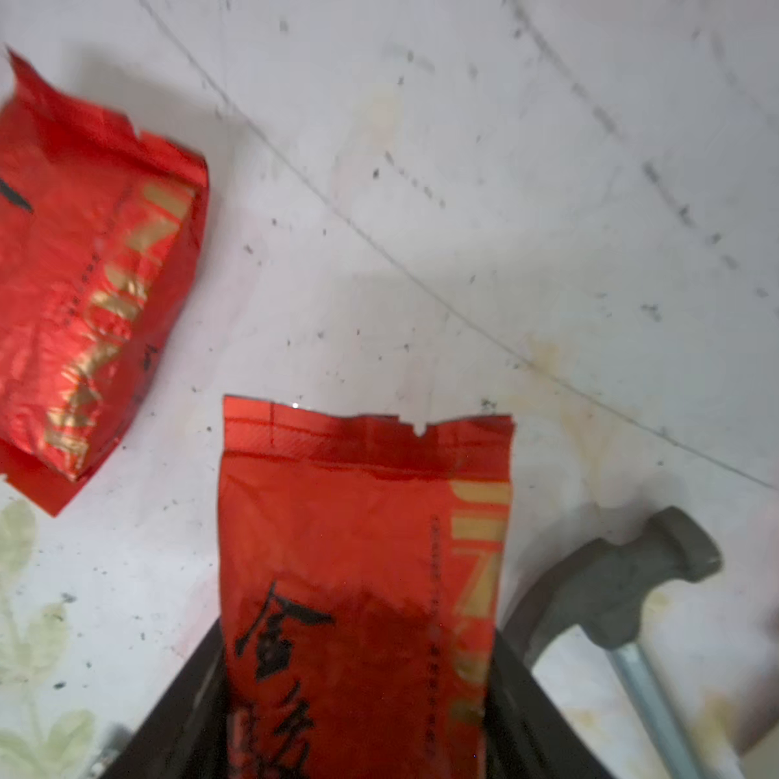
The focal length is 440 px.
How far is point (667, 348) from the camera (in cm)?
12.3
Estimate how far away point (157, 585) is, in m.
0.137
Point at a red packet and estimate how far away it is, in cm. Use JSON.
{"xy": [358, 582], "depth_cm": 6.4}
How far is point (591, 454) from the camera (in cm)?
12.7
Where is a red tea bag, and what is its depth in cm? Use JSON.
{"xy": [60, 285], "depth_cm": 10.2}
